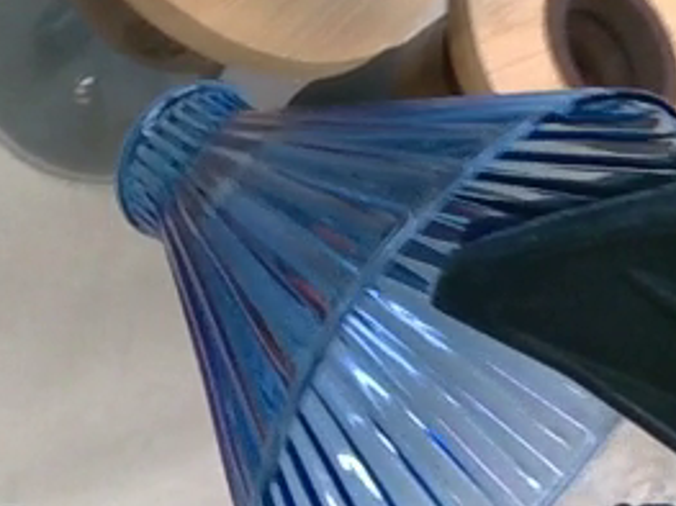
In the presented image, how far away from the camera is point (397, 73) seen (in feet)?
1.30

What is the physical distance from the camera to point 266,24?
28.6 centimetres

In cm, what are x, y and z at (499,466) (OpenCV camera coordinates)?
(2.8, 3.7, 18.6)

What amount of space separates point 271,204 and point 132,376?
231mm

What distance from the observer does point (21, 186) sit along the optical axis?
38.9 cm

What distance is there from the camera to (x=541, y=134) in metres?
0.17

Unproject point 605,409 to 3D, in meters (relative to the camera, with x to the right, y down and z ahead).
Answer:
(0.048, 0.028, 0.193)

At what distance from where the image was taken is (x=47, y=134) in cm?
39.1

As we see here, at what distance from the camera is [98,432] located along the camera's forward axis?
377 mm

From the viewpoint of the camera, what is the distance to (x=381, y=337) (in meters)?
0.19

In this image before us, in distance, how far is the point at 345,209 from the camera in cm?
16.2

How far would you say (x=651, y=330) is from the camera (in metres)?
0.17

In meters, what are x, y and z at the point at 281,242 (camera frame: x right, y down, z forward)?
(-0.008, -0.001, 0.167)
